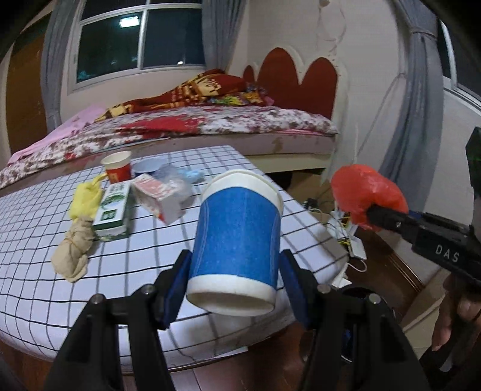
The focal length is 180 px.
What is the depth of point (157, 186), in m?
0.280
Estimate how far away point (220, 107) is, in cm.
115.7
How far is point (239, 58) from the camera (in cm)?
166.6
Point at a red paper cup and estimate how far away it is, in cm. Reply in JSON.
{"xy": [116, 163], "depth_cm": 30.6}
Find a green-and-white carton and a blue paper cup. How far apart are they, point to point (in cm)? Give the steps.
Green-and-white carton: at (112, 217), depth ≈ 23.1 cm
Blue paper cup: at (233, 277), depth ≈ 8.3 cm
Gap in the image plane ≈ 18.2 cm
Depth gap = 23.1 - 8.3 = 14.8 cm
Straight-line distance = √(gap in the image plane² + depth gap²) = √(18.2² + 14.8²) = 23.5 cm
